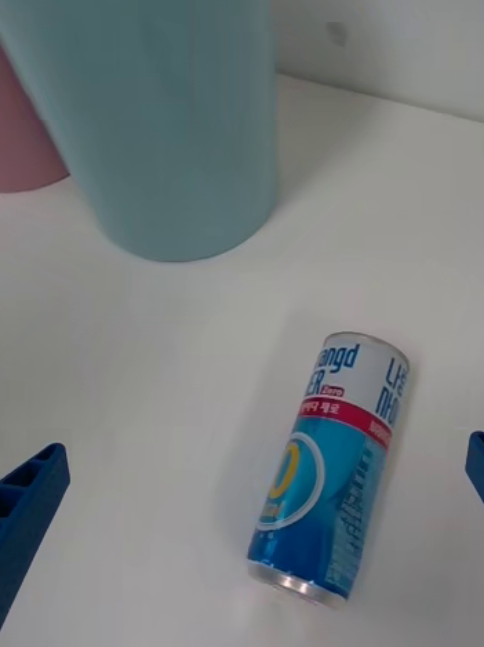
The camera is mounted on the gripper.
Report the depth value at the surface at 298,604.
11.3 in.
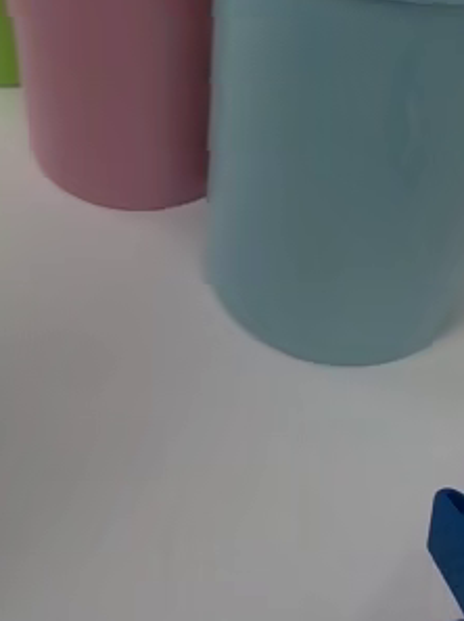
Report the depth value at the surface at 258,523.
15.6 in.
